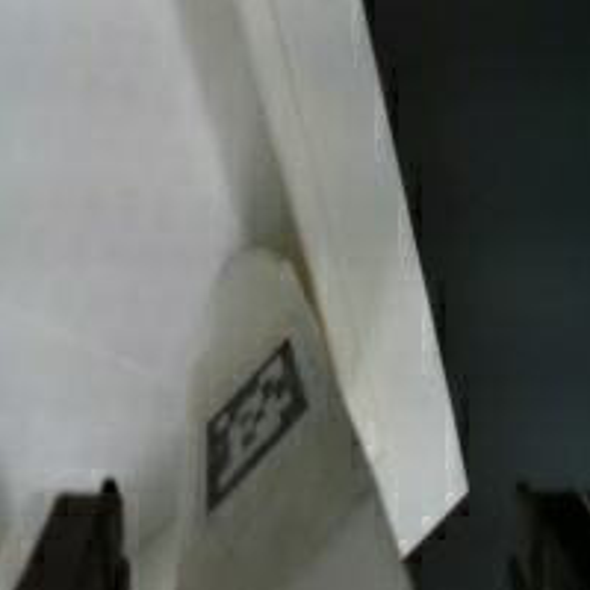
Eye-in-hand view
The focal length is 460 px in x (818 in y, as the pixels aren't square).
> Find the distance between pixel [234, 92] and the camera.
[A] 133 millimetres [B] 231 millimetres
A
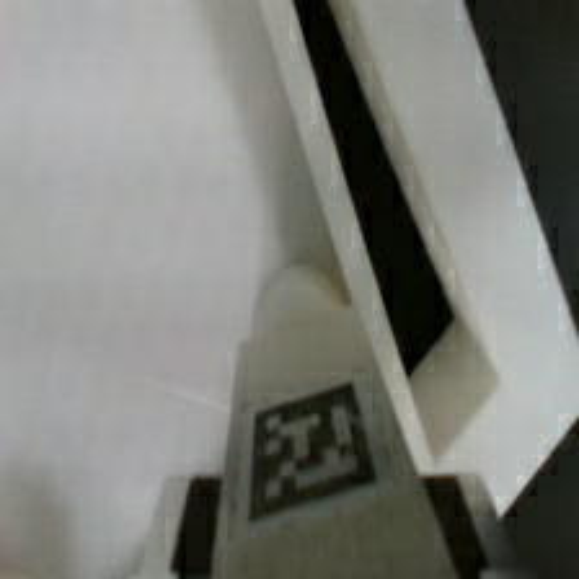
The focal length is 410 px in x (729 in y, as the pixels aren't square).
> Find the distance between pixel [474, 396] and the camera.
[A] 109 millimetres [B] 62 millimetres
A
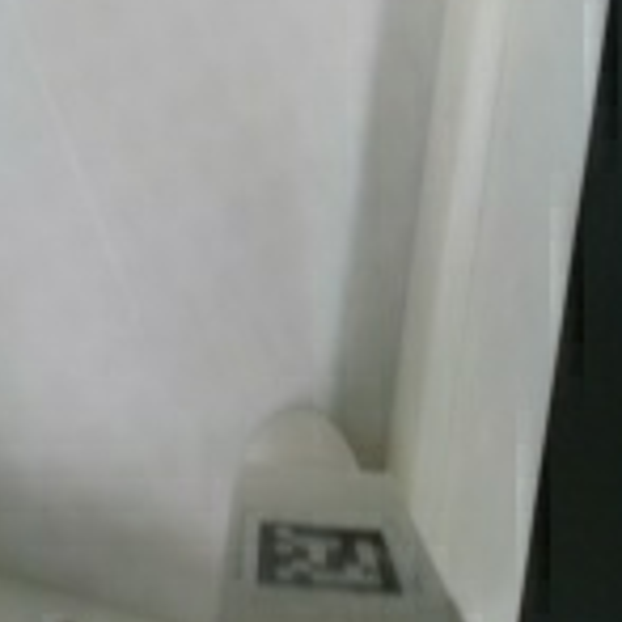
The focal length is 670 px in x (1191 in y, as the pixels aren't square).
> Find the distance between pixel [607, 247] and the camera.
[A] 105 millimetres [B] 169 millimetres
B
